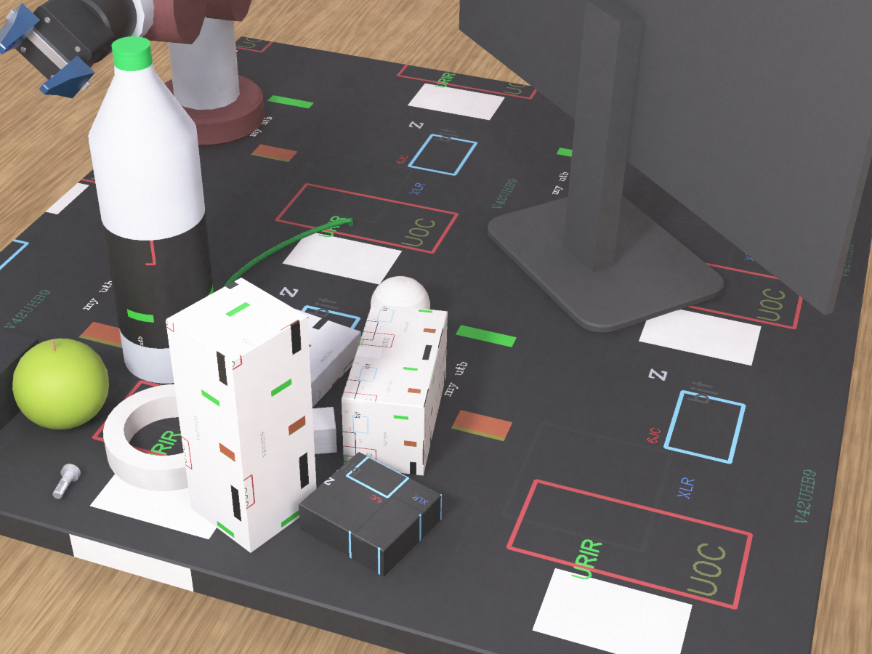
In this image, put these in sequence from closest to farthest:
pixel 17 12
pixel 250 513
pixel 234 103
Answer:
pixel 250 513, pixel 17 12, pixel 234 103

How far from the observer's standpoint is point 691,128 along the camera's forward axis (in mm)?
1147

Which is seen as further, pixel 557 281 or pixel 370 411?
pixel 557 281

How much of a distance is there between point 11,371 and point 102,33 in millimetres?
305

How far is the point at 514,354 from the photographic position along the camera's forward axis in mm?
1223

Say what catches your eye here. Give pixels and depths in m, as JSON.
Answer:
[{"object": "bolt", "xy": [67, 477], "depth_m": 1.064}, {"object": "cube", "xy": [324, 430], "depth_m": 1.093}]

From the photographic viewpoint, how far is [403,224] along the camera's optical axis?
139.9cm

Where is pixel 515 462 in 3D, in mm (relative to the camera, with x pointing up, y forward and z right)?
(-115, 1104, 68)

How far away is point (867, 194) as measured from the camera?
1.467m

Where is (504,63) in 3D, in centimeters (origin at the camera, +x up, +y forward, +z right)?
(28.6, 141.2, 7.5)

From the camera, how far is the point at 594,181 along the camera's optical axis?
126.5 cm

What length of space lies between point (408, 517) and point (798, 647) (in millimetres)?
305

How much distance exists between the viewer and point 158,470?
3.461ft

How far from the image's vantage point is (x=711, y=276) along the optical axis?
1.313 meters

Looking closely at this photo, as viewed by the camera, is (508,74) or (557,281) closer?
(557,281)

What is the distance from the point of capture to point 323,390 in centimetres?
116.5

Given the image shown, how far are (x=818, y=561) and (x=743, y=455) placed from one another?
0.127 meters

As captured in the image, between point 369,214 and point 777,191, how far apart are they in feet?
1.627
